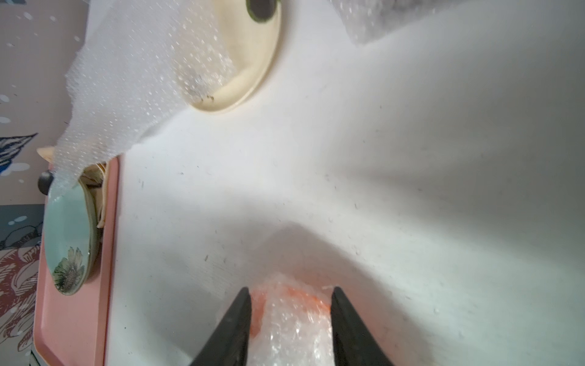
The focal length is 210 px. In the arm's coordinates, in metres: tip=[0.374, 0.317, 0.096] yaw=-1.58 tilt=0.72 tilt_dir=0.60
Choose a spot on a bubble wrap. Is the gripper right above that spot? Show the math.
Bubble wrap: pixel (149, 77)
Going straight down, the gripper lands at: (335, 260)
Error right in the picture ≈ -0.241 m
Error up in the picture ≈ 0.197 m
Picture right, in the arm's axes = (cos(yaw), sin(yaw)) = (cos(-1.58), sin(-1.58)) = (-0.009, -1.000)
Picture up, in the arm's axes = (-sin(yaw), cos(yaw)) = (1.000, -0.009)
Move = error right * picture right + error up * picture up = -0.241 * (-0.009, -1.000) + 0.197 * (1.000, -0.009) = (0.199, 0.239) m
Goal = tip + move = (0.374, 0.317) + (0.199, 0.239) = (0.573, 0.556) m
Length of the move = sqrt(0.199^2 + 0.239^2) = 0.311 m
Lined up (within 0.02 m)? 0.311 >= 0.02, so no
